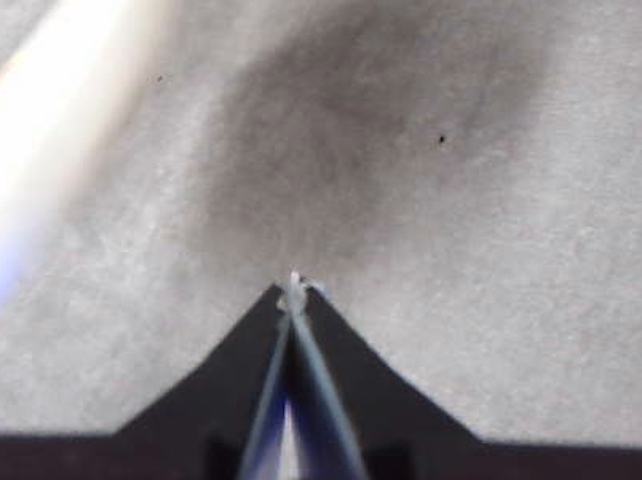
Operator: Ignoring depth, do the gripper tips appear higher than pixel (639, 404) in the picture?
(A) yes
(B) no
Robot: A
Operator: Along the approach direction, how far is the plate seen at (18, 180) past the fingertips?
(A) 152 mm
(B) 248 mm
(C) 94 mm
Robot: A
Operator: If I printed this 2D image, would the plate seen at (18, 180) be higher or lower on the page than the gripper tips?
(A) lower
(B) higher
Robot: B
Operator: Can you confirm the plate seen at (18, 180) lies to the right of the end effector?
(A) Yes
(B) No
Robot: B
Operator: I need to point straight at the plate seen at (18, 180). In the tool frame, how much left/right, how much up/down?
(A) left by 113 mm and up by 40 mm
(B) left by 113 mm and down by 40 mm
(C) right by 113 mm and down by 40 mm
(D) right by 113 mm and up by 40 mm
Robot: B
